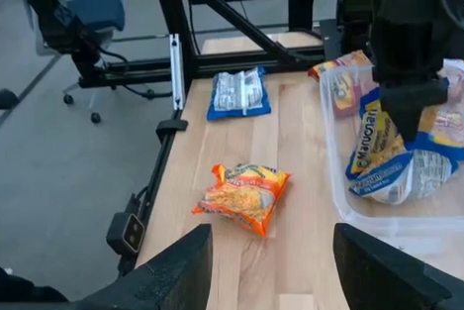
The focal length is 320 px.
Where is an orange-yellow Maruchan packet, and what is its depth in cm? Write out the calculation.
Pixel: (245, 192)
Edges: (232, 218), (250, 164)
Size in the image = sqrt((250 - 232)^2 + (218 - 164)^2) = 57 px
True size ≈ 8.3 cm
Distance from the camera = focal length * true size / size in the image = 320 * 8.3 / 57 = 46.6 cm
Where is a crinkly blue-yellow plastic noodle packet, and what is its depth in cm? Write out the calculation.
Pixel: (239, 100)
Edges: (210, 98), (265, 89)
Size in the image = sqrt((265 - 210)^2 + (98 - 89)^2) = 56 px
True size ≈ 10.9 cm
Distance from the camera = focal length * true size / size in the image = 320 * 10.9 / 56 = 62.3 cm
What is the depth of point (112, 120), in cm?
216.4
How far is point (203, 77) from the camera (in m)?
0.738
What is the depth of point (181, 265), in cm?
7.3
